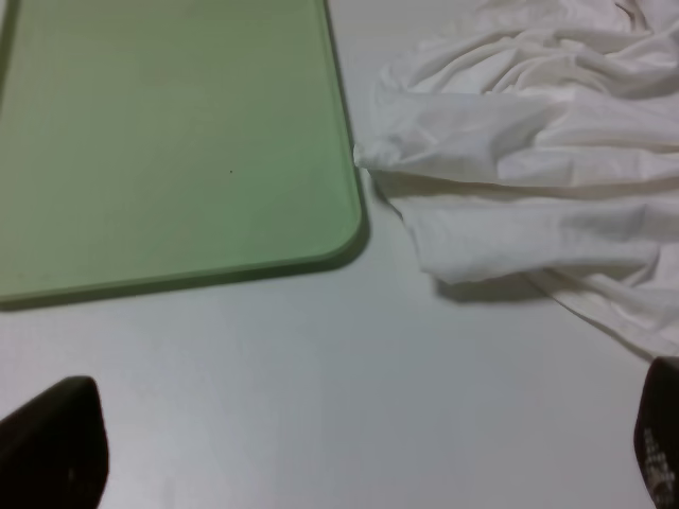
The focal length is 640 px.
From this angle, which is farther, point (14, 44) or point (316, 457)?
point (14, 44)

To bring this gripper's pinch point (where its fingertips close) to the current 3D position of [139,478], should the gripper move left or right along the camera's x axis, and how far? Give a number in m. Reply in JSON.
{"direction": "left", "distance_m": 0.108}

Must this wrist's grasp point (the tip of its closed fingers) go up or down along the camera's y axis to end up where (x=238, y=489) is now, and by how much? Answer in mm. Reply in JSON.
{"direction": "down", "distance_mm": 87}

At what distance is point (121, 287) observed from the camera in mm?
397

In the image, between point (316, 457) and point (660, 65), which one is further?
point (660, 65)

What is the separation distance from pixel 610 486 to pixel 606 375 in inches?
2.34

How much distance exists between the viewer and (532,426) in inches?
13.52

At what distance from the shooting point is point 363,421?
0.35 m

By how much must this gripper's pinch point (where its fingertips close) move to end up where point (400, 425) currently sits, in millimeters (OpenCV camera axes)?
(26, 59, 221)

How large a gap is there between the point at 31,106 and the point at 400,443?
1.150ft

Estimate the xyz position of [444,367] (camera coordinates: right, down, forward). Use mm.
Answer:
(56, 61, 362)

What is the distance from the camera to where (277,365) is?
365mm

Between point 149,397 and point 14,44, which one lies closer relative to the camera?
point 149,397

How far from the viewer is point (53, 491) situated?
103 millimetres

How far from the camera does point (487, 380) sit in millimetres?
357

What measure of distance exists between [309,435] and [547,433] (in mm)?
126

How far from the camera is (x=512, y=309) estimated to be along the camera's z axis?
38.1 cm

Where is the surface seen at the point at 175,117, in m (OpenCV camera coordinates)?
(-0.120, -0.100, 0.456)

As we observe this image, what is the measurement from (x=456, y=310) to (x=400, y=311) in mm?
33

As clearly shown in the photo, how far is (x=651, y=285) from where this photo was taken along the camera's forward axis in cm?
38.6

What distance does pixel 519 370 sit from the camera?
36.0cm

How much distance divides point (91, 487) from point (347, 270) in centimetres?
28.7

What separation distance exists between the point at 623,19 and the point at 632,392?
0.30m

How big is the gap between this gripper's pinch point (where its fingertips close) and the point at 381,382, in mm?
238

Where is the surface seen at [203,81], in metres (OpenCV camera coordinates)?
(-0.104, -0.130, 0.474)
